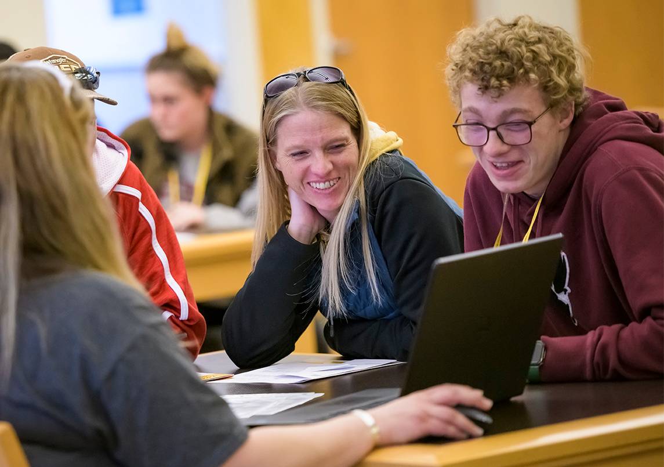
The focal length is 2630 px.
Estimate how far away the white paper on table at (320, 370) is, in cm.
374.9
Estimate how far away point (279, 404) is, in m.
3.510
